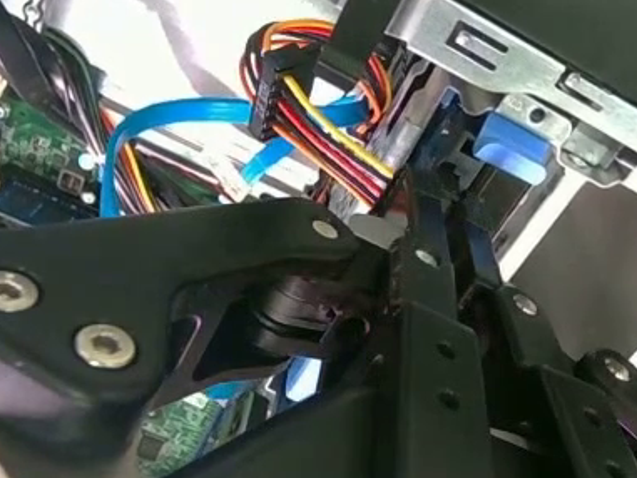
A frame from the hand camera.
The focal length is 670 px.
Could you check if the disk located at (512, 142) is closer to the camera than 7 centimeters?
No.
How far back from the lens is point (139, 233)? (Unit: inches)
3.7 inches.
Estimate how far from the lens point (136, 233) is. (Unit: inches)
3.7 inches.
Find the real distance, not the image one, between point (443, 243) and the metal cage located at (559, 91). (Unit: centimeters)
3.8 centimeters.
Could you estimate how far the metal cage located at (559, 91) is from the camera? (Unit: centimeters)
12.9 centimeters.
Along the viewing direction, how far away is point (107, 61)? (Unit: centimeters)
31.8 centimeters.
